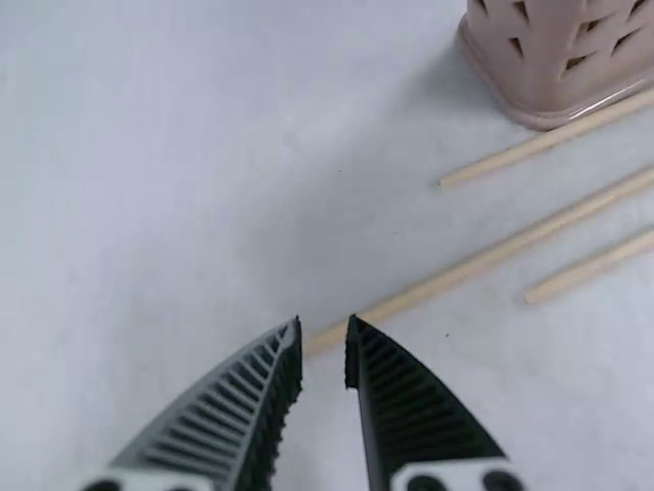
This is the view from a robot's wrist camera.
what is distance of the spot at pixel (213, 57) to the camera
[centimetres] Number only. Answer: 20.5
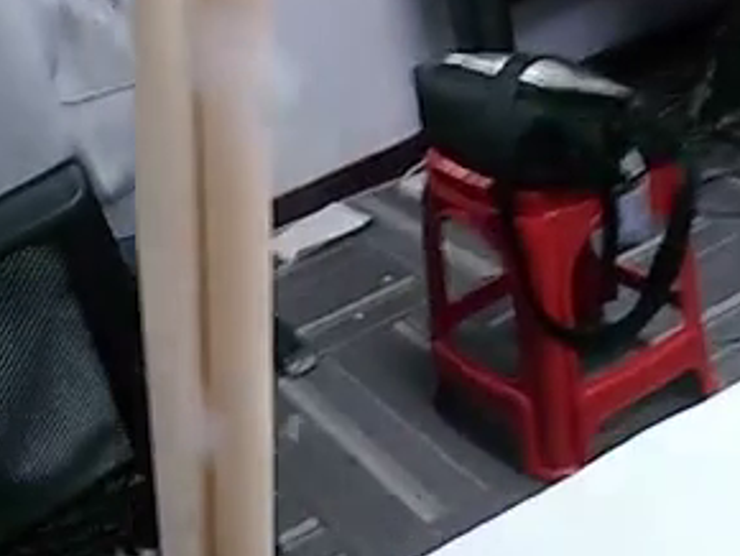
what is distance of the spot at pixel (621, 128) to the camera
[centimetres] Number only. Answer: 139.0
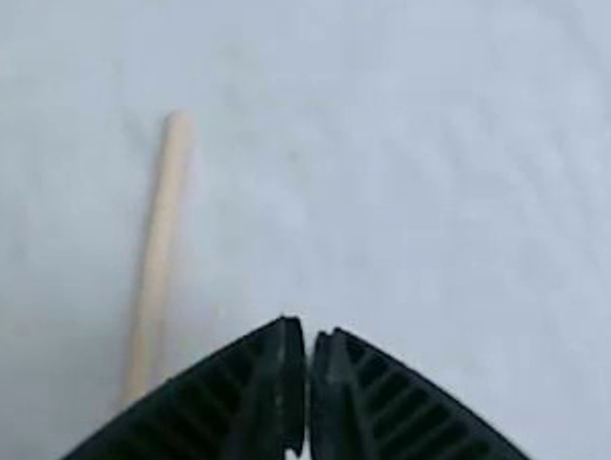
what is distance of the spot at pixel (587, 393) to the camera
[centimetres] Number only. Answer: 18.2
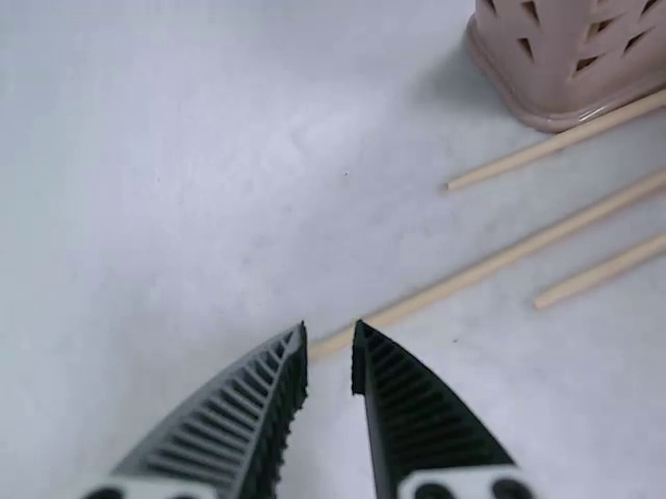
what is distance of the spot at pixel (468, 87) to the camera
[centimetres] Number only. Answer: 17.6
